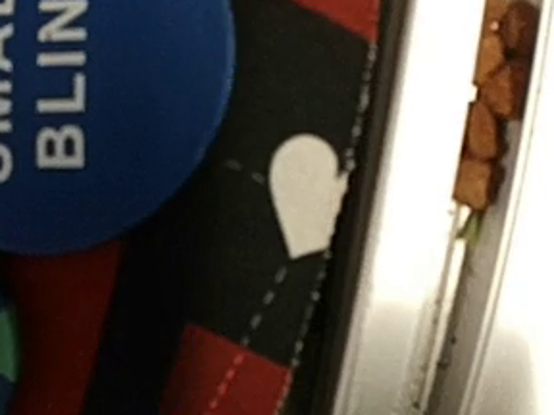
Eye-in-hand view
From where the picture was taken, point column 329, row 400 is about 9cm away.
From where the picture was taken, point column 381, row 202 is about 8cm away.
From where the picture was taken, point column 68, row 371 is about 8cm away.
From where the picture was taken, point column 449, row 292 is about 9cm away.
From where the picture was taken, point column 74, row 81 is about 7cm away.
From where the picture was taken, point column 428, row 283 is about 8cm away.
